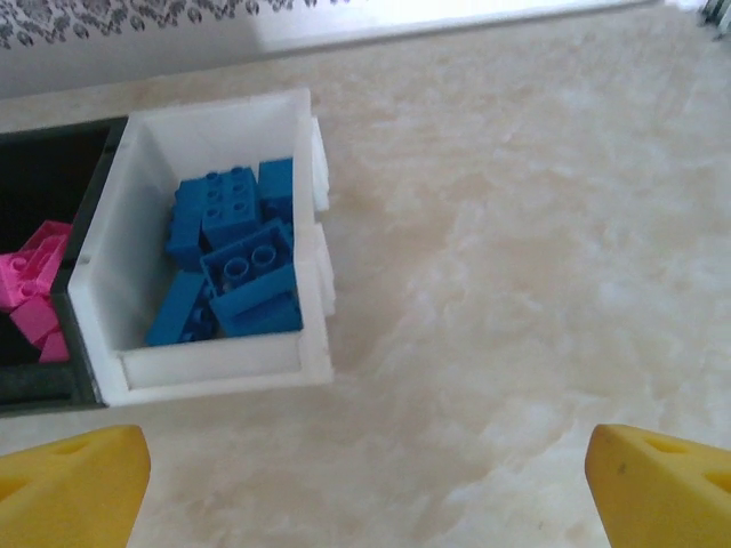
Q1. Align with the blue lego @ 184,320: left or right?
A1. Left.

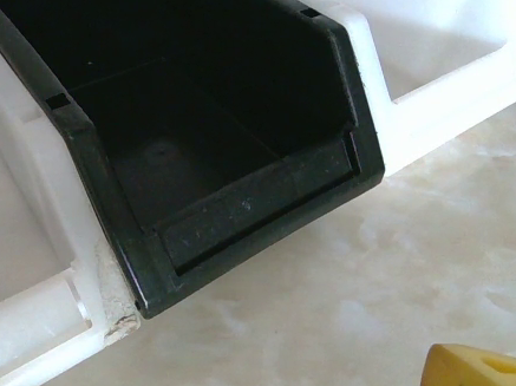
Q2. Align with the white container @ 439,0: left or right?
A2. Right.

